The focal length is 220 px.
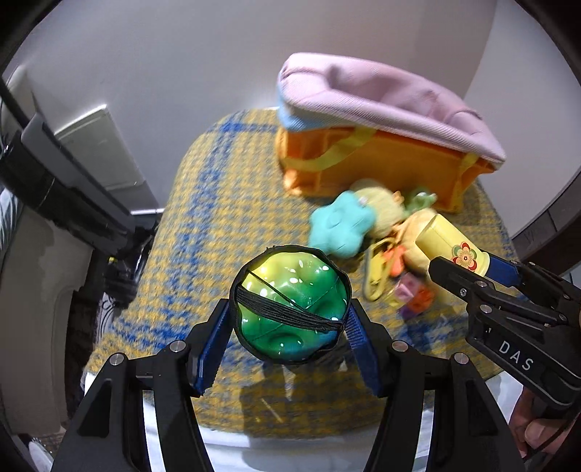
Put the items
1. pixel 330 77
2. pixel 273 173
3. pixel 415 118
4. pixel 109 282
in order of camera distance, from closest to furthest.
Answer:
pixel 415 118 < pixel 330 77 < pixel 273 173 < pixel 109 282

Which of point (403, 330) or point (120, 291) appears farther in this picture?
point (120, 291)

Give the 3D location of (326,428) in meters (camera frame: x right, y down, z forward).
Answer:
(0.035, 0.174, 0.153)

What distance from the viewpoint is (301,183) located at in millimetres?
285

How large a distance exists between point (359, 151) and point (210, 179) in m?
0.203

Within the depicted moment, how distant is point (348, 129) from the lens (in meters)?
0.196

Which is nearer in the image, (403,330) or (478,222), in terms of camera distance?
(403,330)

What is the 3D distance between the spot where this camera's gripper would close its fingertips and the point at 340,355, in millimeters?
107

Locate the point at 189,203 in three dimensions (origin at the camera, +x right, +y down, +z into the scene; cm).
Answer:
(-13.3, -5.2, 27.1)

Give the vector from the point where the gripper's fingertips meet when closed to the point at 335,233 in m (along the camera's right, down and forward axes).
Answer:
(0.046, -0.044, 0.089)

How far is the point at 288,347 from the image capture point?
95 mm

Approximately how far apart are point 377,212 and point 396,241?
39mm

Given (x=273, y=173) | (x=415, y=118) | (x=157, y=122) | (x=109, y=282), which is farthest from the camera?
(x=109, y=282)

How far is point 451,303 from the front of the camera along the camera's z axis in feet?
0.699

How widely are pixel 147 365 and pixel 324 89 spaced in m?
0.240

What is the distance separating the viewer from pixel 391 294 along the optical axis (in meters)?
0.210

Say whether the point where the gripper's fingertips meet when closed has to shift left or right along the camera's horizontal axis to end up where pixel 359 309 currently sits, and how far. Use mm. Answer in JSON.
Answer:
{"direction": "right", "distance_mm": 34}

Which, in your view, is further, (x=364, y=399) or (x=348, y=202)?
(x=348, y=202)

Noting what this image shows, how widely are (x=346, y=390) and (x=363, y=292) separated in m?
0.106

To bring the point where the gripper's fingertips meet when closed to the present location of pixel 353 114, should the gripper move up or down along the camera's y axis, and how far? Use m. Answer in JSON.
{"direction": "up", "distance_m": 0.147}

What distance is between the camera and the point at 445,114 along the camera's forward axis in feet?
0.736

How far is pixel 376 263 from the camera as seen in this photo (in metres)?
0.228

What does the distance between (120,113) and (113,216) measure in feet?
1.195

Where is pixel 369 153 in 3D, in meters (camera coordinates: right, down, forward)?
(0.088, -0.099, 0.222)

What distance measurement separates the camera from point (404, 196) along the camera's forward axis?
25.7 centimetres

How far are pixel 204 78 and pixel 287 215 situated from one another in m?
0.398

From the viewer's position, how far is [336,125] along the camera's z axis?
7.05 inches
